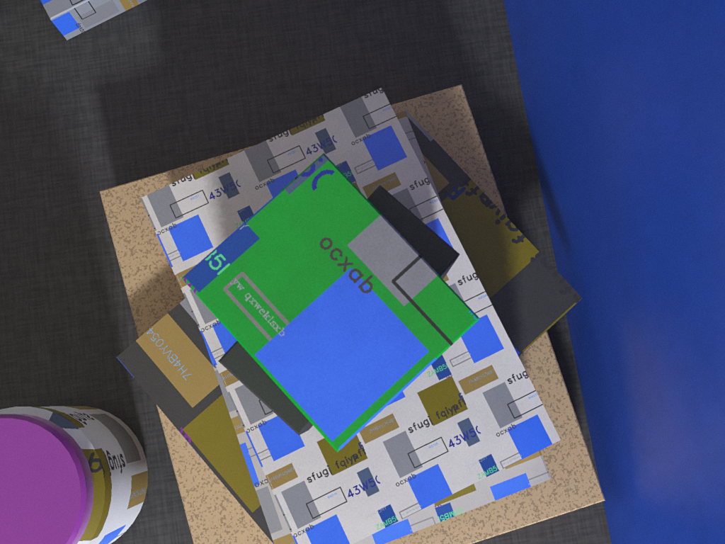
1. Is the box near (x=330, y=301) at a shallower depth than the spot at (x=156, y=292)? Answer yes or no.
yes
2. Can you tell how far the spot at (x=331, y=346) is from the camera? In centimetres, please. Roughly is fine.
Its depth is about 30 centimeters.
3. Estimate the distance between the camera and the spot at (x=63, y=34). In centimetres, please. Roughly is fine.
54 centimeters from the camera.
